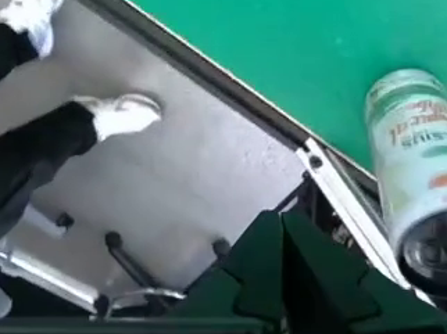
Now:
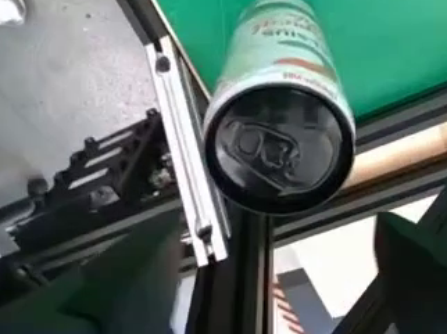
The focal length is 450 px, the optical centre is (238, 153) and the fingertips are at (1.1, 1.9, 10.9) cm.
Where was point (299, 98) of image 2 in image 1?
out of view
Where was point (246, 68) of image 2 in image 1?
[406, 196]
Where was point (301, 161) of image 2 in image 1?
out of view
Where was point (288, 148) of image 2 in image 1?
out of view
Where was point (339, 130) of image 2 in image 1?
out of view
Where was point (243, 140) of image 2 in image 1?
[427, 253]
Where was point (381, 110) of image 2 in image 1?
out of view
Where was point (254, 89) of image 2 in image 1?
[422, 220]
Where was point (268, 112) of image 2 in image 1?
[441, 230]
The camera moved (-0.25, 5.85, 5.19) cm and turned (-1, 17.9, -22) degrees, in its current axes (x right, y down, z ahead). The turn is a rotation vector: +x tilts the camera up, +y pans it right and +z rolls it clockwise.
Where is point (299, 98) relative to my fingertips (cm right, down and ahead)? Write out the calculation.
Same point in image 1: out of view, so can't triangulate
Estimated depth ≈ 14.2 cm
Right of the camera = (x − centre x) × depth ÷ focal length = (299 − 238) × 14.2 ÷ 450 = 1.9 cm
Down from the camera = (y − centre y) × depth ÷ focal length = (98 − 153) × 14.2 ÷ 450 = -1.7 cm
From the fingertips = (right, down, depth) − fingertips = (1.9, -1.7, 14.2) − (1.1, 1.9, 10.9) = (0.8, -3.6, 3.3) cm
Would the fingertips close on that exact spot? no
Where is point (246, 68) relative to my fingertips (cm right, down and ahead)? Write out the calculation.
Same point in image 1: (406, 196)
Lens distortion: small
With the camera's turn undone = (406, 196) rotated by (1, -17.9, 22) degrees = (237, 216)
Shift in y = 216 − 68 = 148 px
Pixels from centre = 216 − 153 = 63 px
Depth = (focal length × move down − pixels from centre × move ahead) ÷ shift = (450 × 5.85 − 63 × 5.19) ÷ 148 = (2632.5 − 326.97) ÷ 148 = 2305.53 ÷ 148 = 15.6 cm
Right of the camera = (x − centre x) × depth ÷ focal length = (246 − 238) × 15.6 ÷ 450 = 0.3 cm
Down from the camera = (y − centre y) × depth ÷ focal length = (68 − 153) × 15.6 ÷ 450 = -2.9 cm
From the fingertips = (right, down, depth) − fingertips = (0.3, -2.9, 15.6) − (1.1, 1.9, 10.9) = (-0.8, -4.8, 4.7) cm
Would the fingertips close on that exact spot? no
